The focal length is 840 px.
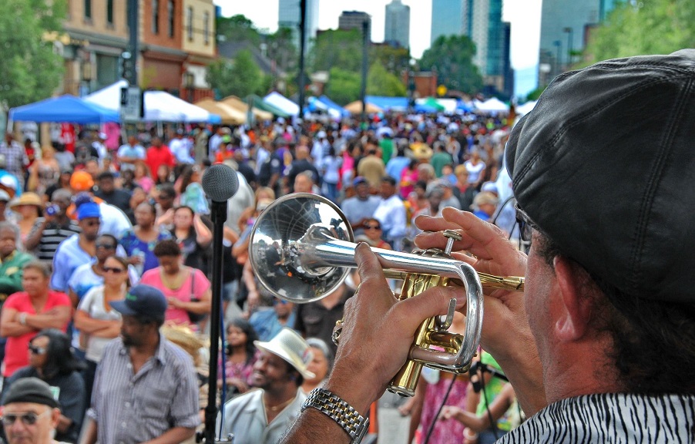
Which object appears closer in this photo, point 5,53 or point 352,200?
point 352,200

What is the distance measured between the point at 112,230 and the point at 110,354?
3.54 metres

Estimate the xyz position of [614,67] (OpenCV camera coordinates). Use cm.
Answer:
(37, -21, 116)

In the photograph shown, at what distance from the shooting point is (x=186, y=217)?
26.7 ft

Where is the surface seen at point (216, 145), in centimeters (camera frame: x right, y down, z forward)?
(-331, -194, 2134)

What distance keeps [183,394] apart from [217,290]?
1.96m

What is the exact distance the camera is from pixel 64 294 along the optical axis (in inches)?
253

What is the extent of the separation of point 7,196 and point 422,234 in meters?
8.15

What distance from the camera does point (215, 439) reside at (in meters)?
3.02

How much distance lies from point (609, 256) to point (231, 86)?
47.1 meters

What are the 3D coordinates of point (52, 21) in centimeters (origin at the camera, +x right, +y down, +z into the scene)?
(-909, -616, 2597)

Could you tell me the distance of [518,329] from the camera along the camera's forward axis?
1761 millimetres

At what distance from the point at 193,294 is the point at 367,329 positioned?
5393mm

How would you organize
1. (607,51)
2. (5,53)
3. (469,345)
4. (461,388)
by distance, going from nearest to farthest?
(469,345)
(461,388)
(5,53)
(607,51)

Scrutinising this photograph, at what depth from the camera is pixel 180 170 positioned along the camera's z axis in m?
13.7

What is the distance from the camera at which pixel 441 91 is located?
61.1 meters

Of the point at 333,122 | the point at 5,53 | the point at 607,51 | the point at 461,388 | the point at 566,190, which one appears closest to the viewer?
the point at 566,190

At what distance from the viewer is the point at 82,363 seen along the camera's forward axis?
5.45 meters

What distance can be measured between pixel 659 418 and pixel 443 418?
3.98m

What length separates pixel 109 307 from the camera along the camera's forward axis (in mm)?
6082

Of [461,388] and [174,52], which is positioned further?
[174,52]

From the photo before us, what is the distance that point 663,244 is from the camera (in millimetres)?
1026

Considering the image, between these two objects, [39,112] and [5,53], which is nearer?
[39,112]
